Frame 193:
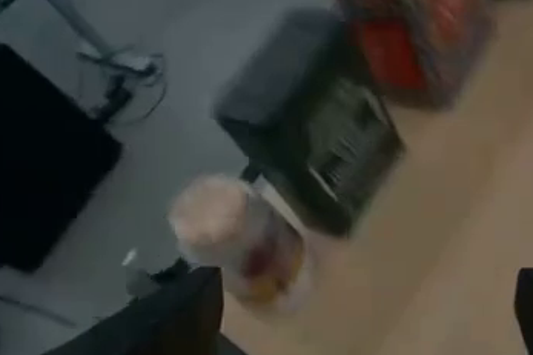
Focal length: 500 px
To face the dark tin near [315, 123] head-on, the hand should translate 14 mm to the left and 20 mm up.
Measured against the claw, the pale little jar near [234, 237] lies left.
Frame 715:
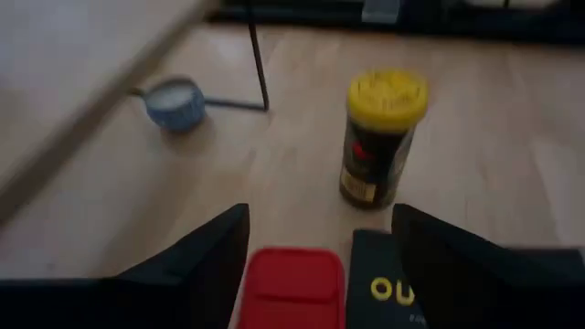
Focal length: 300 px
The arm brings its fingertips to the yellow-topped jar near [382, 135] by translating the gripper 43 mm to the right, 12 mm up and 79 mm forward.
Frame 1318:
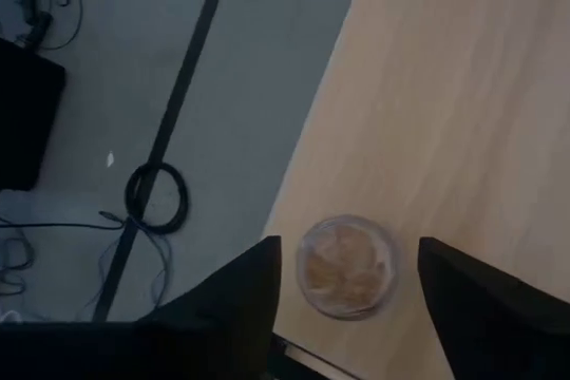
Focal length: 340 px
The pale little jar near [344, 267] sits 67 mm from the gripper's fingertips.
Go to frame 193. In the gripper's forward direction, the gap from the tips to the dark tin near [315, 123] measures 90 mm.
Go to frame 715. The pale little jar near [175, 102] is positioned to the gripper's left.
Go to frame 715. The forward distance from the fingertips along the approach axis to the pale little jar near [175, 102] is 213 mm.
